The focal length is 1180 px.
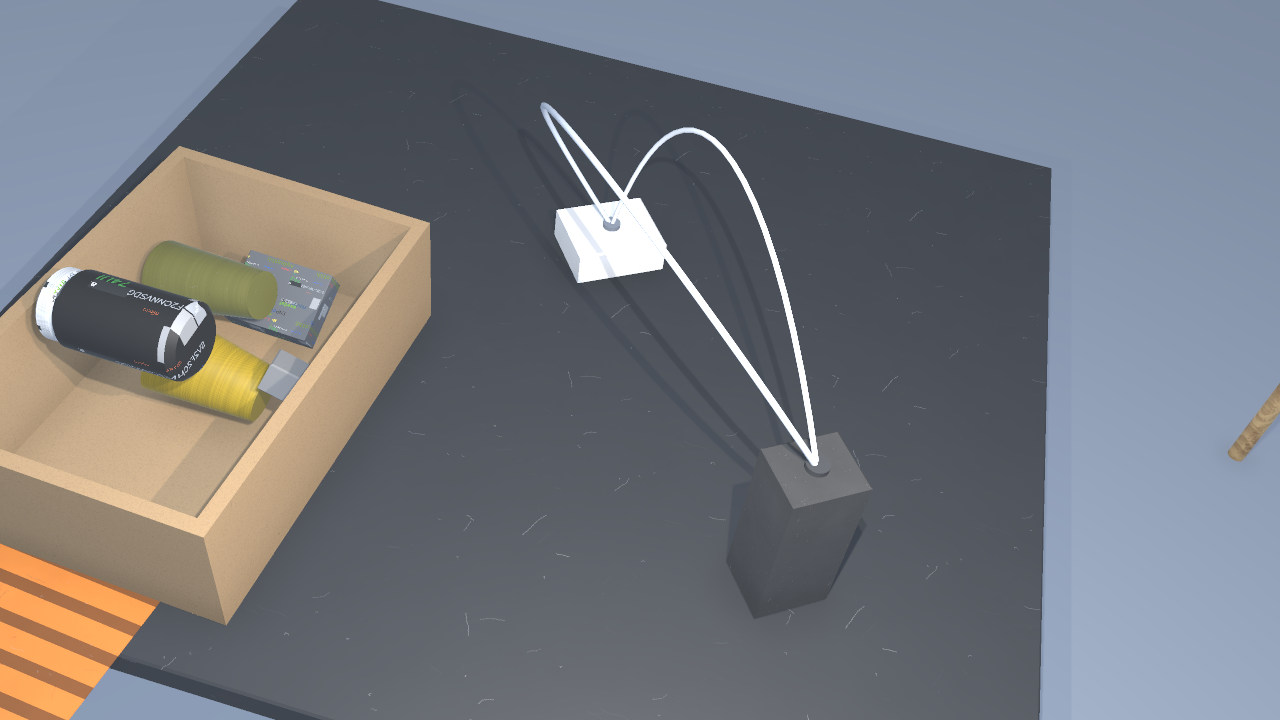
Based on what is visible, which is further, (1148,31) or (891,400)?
(1148,31)

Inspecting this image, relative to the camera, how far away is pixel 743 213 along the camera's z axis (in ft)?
4.444

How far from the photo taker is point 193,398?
102.0 centimetres

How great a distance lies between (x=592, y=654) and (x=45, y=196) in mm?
1684

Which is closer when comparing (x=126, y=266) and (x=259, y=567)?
(x=259, y=567)

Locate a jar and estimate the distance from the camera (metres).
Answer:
(126, 322), 0.935 metres

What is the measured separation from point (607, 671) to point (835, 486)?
9.26 inches

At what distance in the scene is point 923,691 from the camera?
0.959 meters

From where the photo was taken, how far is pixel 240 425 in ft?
3.468

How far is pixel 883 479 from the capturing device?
3.633 feet

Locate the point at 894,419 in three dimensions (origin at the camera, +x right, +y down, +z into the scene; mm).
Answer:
(250, 59, 1162)

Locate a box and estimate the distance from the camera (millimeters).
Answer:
(293,301), 1115 millimeters

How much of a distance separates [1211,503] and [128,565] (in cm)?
172.5

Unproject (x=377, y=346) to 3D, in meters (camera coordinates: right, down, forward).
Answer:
(-0.236, -0.012, 1.063)

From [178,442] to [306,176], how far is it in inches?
15.30

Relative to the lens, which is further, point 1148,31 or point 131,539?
point 1148,31

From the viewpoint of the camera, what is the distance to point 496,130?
1.407 meters

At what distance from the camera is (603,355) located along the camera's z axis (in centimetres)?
117.4

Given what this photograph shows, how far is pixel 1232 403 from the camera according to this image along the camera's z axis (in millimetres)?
2151
